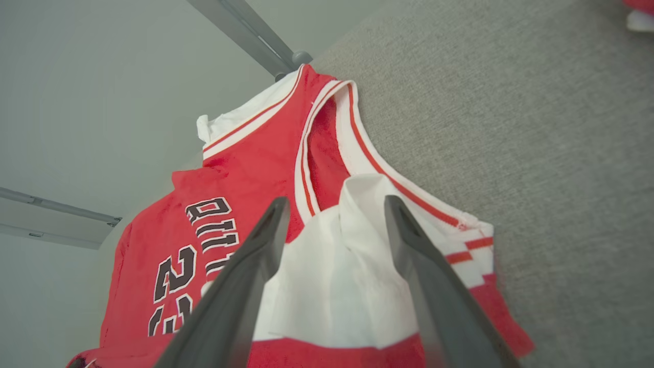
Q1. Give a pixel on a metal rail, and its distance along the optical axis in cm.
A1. (245,36), 49.3 centimeters

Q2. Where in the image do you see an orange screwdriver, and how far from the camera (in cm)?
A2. not visible

